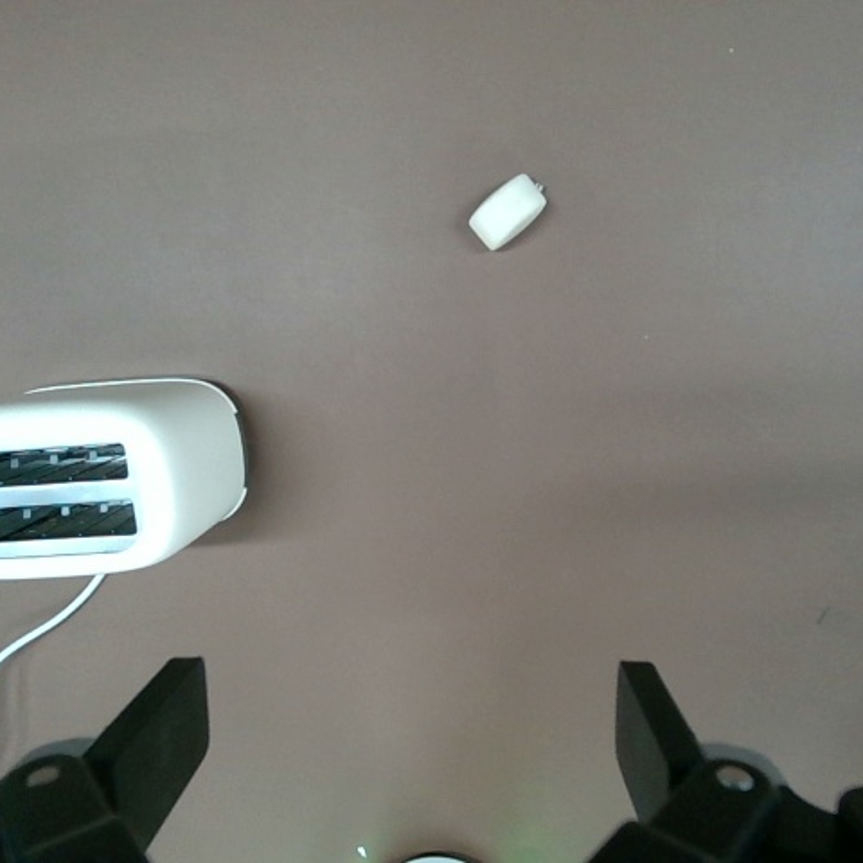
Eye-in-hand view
**Depth reading at the power adapter @ (507, 211) (cm)? Answer in JSON.**
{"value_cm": 57.1}

**I'd like to know the width of the power adapter @ (507, 211). (in cm) Answer in JSON.**
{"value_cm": 4.0}

**What is the length of the power adapter @ (507, 211) at its widest or tallest, whichever is longer (cm)? Answer in JSON.**
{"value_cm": 6.4}

**what is distance of the toaster @ (54, 493) to the camera
(in cm) Answer in JSON.**
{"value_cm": 53.1}

